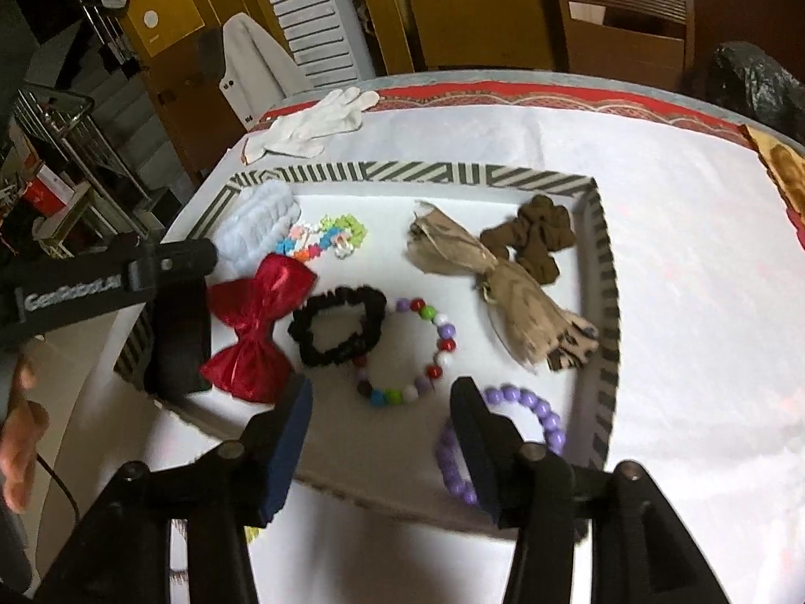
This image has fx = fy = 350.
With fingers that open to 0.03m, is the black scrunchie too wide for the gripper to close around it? yes
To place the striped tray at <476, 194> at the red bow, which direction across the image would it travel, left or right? left
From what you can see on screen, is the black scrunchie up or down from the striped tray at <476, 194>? down
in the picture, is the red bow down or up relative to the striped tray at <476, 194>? down
